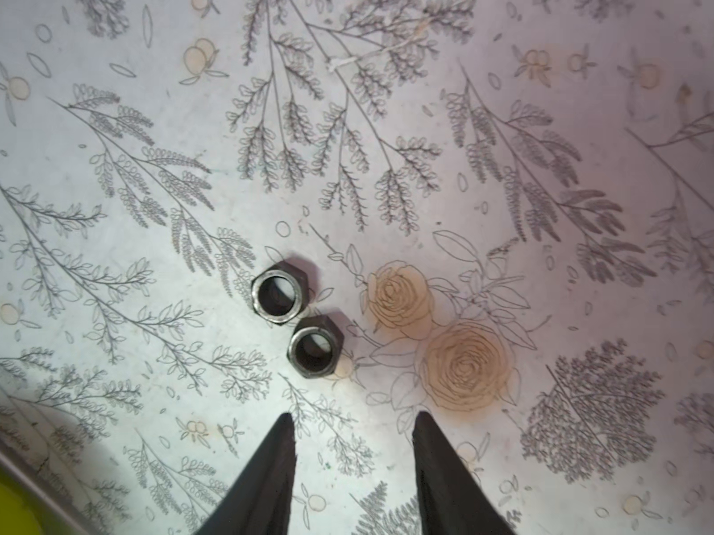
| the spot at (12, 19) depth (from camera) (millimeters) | 115 |
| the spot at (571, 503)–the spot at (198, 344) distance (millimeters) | 181 |
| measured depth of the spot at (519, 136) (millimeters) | 118 |
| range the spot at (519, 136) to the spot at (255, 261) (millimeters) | 117 |
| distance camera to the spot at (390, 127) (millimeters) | 118 |
